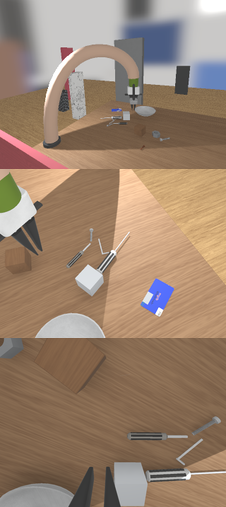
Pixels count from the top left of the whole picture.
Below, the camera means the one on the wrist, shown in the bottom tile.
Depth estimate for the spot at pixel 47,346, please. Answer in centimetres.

12.4 cm.

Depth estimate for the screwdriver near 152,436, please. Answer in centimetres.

20.6 cm.

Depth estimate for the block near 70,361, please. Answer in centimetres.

12.9 cm.

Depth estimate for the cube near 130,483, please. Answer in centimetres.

19.6 cm.

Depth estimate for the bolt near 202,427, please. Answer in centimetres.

20.7 cm.

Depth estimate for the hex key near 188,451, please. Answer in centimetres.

22.9 cm.

